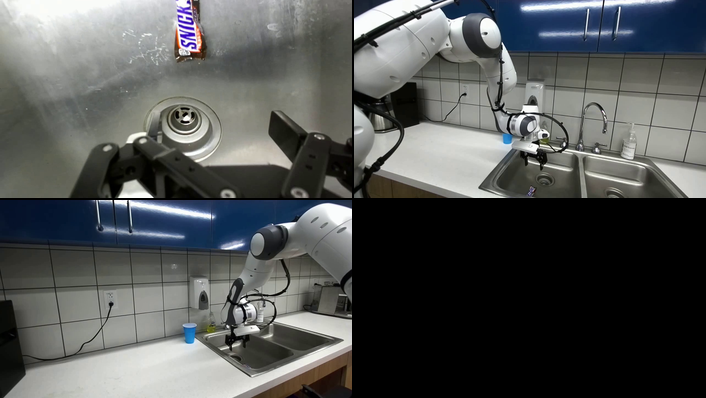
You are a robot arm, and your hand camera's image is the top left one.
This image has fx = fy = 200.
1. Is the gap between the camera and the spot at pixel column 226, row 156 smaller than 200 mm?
no
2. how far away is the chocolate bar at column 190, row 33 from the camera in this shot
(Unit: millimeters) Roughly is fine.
211 mm
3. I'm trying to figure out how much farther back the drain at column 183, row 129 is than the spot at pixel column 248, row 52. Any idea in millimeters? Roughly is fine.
97 mm
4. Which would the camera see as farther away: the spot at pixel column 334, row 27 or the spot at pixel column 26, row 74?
the spot at pixel column 26, row 74
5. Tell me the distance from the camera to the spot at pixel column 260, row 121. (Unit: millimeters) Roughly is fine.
278 mm
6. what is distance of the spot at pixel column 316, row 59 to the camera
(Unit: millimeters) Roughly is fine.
233 mm
